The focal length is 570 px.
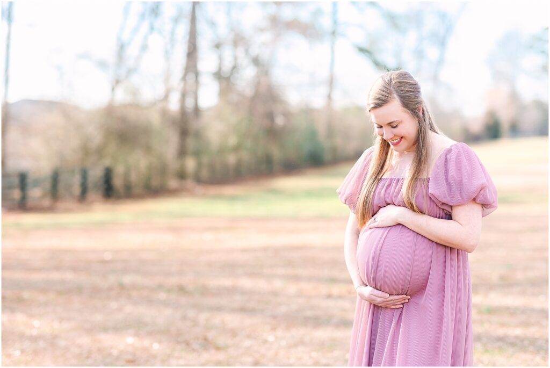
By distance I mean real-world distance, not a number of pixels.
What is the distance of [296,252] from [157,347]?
529 cm

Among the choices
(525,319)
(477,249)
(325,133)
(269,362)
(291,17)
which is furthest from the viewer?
(325,133)

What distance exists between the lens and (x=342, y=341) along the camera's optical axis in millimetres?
5031

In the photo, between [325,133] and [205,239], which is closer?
[205,239]

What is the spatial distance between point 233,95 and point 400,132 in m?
23.5

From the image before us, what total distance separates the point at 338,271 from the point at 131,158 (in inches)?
575

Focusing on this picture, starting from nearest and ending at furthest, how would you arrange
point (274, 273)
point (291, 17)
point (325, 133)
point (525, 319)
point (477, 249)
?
point (525, 319), point (274, 273), point (477, 249), point (291, 17), point (325, 133)

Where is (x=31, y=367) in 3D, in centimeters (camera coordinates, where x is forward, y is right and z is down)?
(439, -186, 140)

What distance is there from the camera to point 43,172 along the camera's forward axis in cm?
1917

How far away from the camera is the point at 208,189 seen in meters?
24.1

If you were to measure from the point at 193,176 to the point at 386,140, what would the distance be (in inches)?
881

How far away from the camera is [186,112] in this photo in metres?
23.6

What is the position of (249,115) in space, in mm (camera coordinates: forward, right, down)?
(26281, -1166, -3118)

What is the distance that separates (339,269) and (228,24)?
18172 mm

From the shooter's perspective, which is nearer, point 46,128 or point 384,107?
point 384,107

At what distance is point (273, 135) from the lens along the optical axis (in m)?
28.6

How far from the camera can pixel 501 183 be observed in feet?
83.2

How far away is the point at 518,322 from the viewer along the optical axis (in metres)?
5.55

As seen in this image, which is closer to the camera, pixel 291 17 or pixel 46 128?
pixel 46 128

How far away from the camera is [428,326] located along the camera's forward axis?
240 centimetres

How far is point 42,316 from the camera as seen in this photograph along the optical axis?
5922 millimetres

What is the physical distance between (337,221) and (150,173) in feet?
32.1

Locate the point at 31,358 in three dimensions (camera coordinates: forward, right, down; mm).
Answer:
(4605, -1947, 1394)
